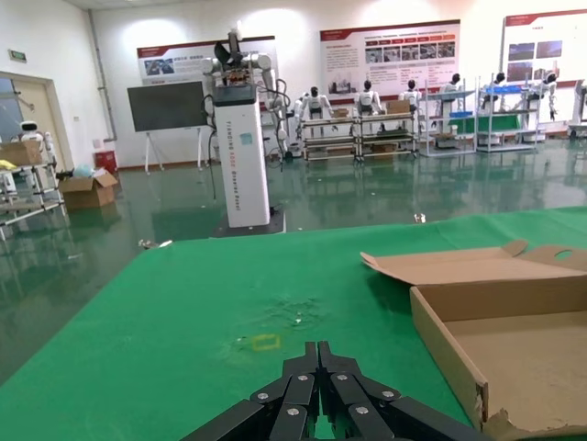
Could you work out the distance between the surface at (140, 176) and the surface at (426, 150)?
A: 4.8 m B: 8.1 m

A

distance camera the surface at (426, 150)
A: 15.9 m B: 5.9 m C: 26.2 m D: 9.7 m

B

Give the depth of the surface at (57, 156) relative to the camera.
A: 8.1 m B: 5.7 m C: 4.0 m

B

What distance separates the surface at (313, 35) from the camera?
A: 3.5 m B: 6.2 m C: 11.0 m D: 2.0 m

B

For this image, determine the depth of the surface at (140, 176).
A: 3.8 m B: 9.6 m C: 6.1 m

C

I need to know: is the surface at (206, 375) over 0.3 m from the camera?
A: No B: Yes

B

